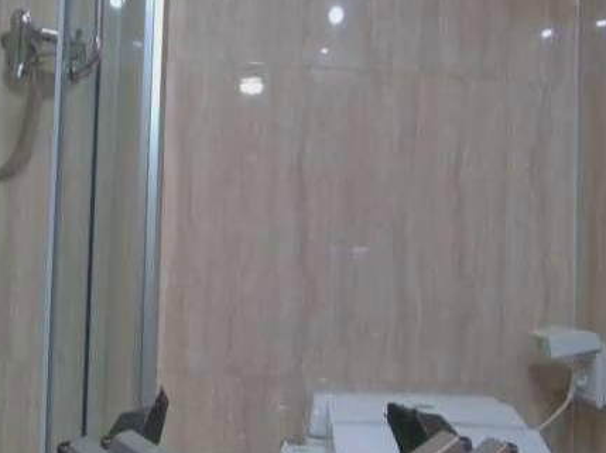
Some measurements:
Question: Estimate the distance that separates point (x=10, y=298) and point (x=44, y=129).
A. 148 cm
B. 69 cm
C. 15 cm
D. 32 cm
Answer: D. 32 cm

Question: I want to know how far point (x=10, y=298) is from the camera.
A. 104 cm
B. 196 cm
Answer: A. 104 cm

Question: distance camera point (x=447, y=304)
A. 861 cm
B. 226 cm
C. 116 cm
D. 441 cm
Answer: C. 116 cm

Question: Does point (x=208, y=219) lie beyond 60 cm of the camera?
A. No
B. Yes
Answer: B. Yes

